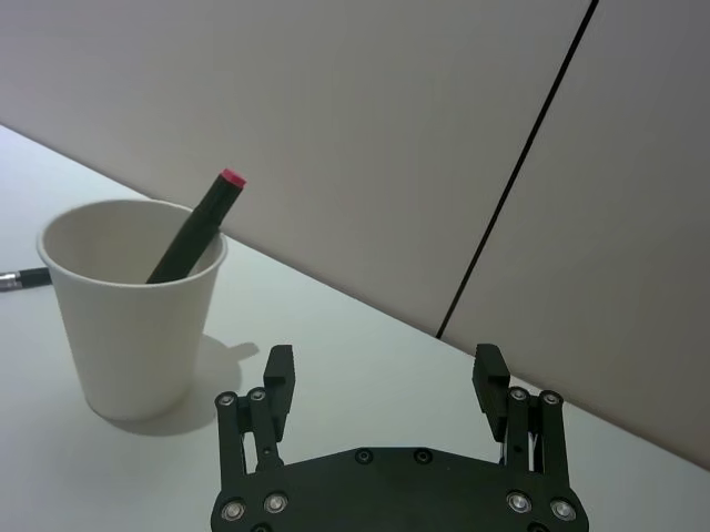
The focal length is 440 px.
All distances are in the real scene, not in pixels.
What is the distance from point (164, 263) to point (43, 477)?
0.128 meters

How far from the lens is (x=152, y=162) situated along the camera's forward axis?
467 millimetres

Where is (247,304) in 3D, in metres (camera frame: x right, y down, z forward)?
(-0.094, 0.033, 0.378)

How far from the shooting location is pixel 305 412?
0.303 meters

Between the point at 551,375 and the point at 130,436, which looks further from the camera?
the point at 551,375

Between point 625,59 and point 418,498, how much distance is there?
0.980 ft

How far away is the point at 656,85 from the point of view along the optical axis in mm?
275

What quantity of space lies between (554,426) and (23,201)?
0.479 metres

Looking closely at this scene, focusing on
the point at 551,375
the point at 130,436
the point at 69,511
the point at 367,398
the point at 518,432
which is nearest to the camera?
the point at 518,432

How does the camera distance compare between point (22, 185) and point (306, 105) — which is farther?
point (22, 185)

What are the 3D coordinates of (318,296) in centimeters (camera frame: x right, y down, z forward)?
(-3.6, 2.9, 41.3)

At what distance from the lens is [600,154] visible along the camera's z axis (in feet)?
0.996

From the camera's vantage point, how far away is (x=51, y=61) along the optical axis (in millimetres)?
461

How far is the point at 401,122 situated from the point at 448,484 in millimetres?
294

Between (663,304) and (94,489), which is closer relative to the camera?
(94,489)

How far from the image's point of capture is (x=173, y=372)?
0.821ft

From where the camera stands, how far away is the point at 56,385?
267 mm

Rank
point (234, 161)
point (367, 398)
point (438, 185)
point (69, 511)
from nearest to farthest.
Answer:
1. point (69, 511)
2. point (367, 398)
3. point (438, 185)
4. point (234, 161)

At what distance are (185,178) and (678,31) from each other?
1.399 ft

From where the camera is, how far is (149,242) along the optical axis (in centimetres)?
26.1

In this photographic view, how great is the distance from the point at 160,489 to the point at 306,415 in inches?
3.91

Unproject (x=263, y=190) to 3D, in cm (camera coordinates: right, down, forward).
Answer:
(-9.2, -7.5, 42.7)

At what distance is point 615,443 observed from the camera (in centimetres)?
36.0
